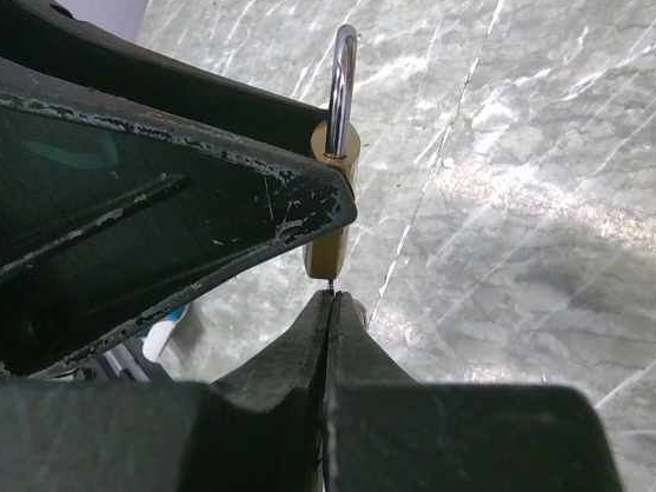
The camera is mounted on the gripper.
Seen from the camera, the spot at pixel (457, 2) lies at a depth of 27 cm.
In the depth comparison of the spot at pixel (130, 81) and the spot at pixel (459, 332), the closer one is the spot at pixel (130, 81).
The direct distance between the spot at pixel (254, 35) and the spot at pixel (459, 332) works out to 32 cm.
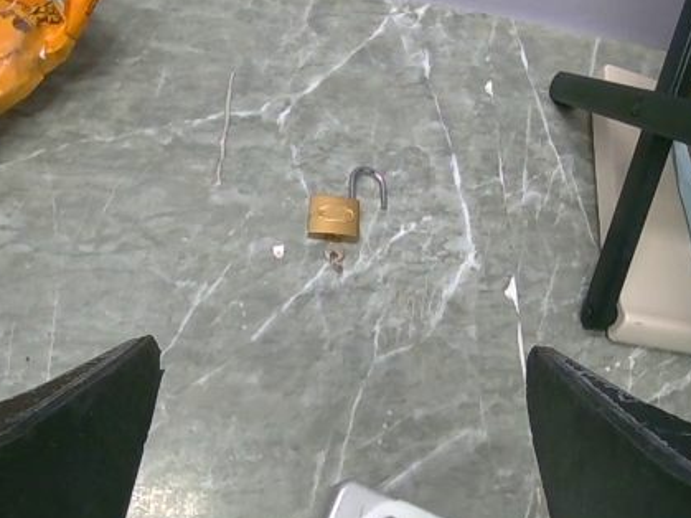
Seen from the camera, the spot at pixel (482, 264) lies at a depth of 49 cm.
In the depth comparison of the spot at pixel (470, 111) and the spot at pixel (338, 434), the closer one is the spot at pixel (338, 434).
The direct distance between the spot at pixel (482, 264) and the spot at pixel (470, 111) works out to 15 cm.
